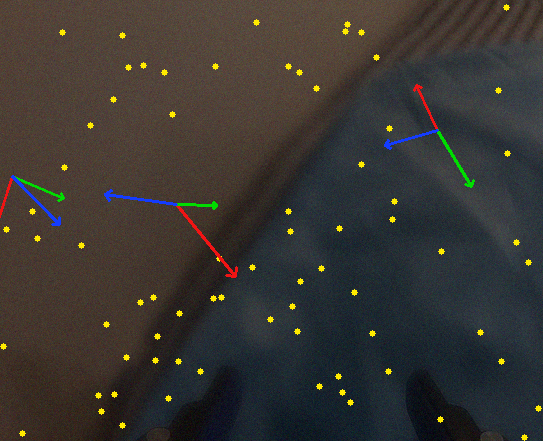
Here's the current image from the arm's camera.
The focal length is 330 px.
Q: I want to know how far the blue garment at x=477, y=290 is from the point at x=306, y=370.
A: About 4.5 inches apart.
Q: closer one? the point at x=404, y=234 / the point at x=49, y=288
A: It looks like the point at x=404, y=234 is nearer.
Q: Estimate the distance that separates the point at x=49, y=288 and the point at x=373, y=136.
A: That's roughly 12.0 inches.
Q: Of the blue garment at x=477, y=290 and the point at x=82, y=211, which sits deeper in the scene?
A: The more distant is the point at x=82, y=211.
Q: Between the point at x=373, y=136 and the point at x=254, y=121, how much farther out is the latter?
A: The point at x=254, y=121 is farther by 1.8 inches.
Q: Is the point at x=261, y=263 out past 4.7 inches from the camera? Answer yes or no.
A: yes
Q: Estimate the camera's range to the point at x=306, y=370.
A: I'd estimate 7.2 inches.
